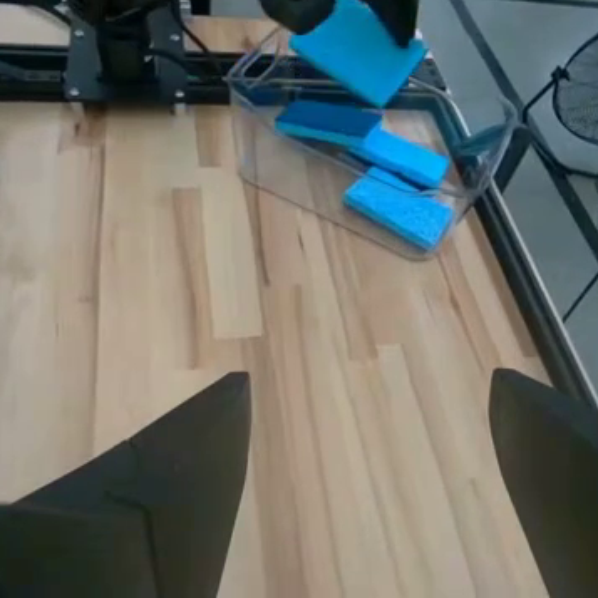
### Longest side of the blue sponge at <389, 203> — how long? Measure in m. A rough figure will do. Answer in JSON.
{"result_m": 0.10}

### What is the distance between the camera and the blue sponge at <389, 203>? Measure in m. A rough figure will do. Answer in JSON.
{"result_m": 0.55}

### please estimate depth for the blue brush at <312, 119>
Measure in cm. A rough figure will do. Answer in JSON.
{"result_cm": 59}

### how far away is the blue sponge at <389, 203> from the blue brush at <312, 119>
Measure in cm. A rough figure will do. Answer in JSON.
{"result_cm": 13}

